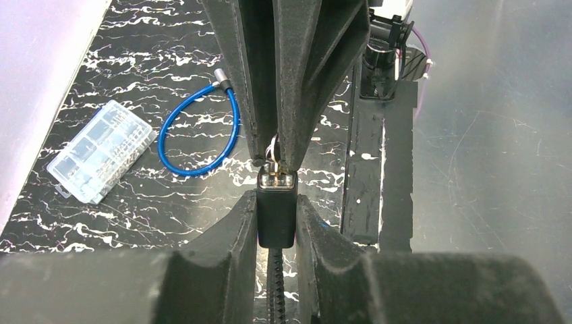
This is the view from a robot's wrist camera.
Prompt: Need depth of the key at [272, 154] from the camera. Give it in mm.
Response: about 135 mm

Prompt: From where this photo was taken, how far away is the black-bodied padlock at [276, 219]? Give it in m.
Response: about 0.129 m

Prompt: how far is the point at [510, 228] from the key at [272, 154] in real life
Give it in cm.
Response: about 53.4 cm

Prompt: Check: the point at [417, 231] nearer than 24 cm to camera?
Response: nope

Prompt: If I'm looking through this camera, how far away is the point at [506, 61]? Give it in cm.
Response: about 59.8 cm

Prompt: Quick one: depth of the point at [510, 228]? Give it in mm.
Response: about 483 mm

